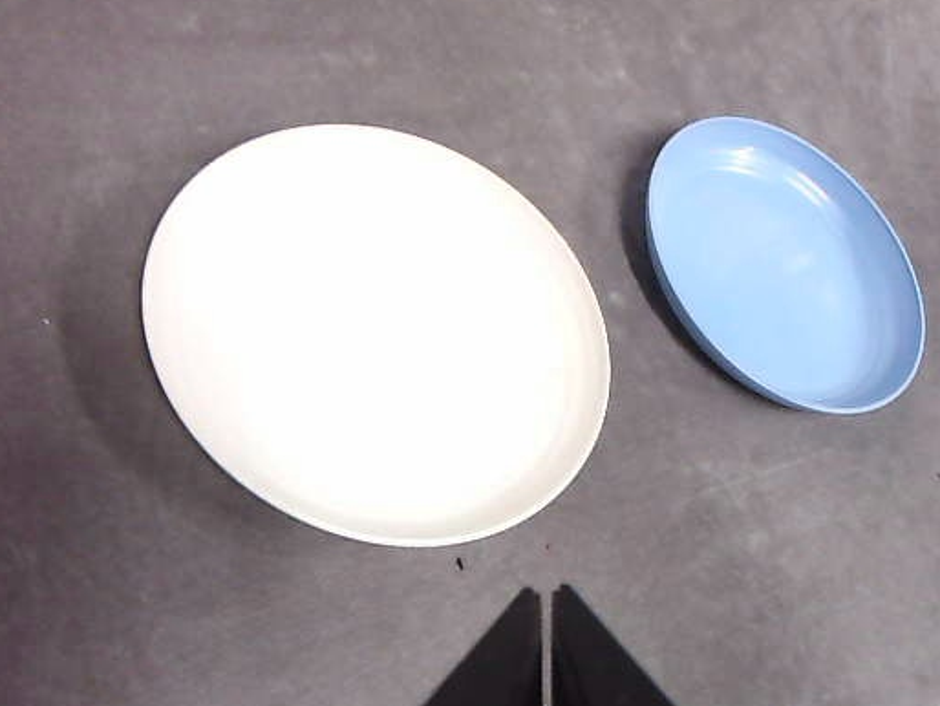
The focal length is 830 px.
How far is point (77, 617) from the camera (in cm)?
28.4
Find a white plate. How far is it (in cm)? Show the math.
Location: (373, 331)
Opposite edges: (157, 226), (592, 444)
Apparent span = √((592 - 157)² + (444 - 226)²) = 487 px
True span ≈ 20.1 cm
Depth = focal length · true span / apparent span = 830 · 20.1 / 487 = 34.3 cm
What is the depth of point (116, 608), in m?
0.290
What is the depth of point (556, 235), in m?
0.423
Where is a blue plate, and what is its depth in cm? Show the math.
Location: (785, 264)
Opposite edges: (661, 148), (903, 390)
Apparent span = √((903 - 661)² + (390 - 148)²) = 342 px
True span ≈ 19.8 cm
Depth = focal length · true span / apparent span = 830 · 19.8 / 342 = 48.1 cm
